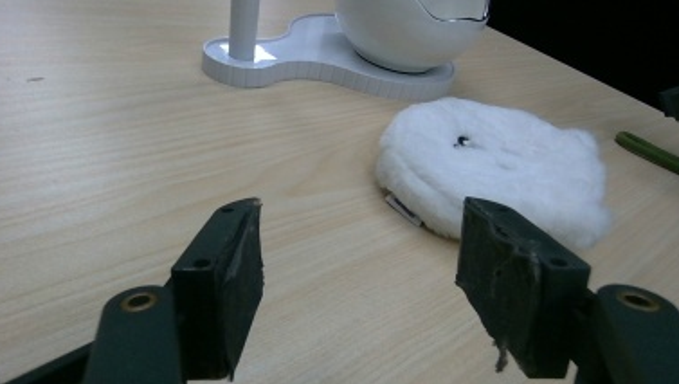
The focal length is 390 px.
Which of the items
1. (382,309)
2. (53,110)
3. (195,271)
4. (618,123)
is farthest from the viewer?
(618,123)

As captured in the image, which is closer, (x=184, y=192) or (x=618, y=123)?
(x=184, y=192)

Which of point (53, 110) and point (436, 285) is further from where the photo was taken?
point (53, 110)

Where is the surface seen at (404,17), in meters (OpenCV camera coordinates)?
(0.048, -0.130, 0.293)

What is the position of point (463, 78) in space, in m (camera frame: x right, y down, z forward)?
(0.130, -0.119, 0.414)

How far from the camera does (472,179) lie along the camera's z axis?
0.212m

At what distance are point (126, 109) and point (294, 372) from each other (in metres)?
0.186

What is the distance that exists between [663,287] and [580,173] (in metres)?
0.079

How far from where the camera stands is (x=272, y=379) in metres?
0.132

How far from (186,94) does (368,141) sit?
12.7cm

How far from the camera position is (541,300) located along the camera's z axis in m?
0.070

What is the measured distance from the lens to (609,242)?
0.807 feet

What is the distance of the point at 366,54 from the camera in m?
0.339

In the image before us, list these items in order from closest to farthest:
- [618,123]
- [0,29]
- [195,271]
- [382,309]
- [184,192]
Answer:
[195,271] → [382,309] → [184,192] → [0,29] → [618,123]

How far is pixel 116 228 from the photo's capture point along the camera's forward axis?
164 millimetres

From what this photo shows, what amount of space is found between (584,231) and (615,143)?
0.760ft

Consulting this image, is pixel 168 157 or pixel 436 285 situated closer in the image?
pixel 436 285

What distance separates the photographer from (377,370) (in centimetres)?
14.4

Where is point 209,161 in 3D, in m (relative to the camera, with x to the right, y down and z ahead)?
(-0.071, -0.017, 0.213)

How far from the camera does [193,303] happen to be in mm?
67

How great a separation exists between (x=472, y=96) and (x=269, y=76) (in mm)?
200

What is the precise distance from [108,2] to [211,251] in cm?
38.4

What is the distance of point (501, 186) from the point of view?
209mm
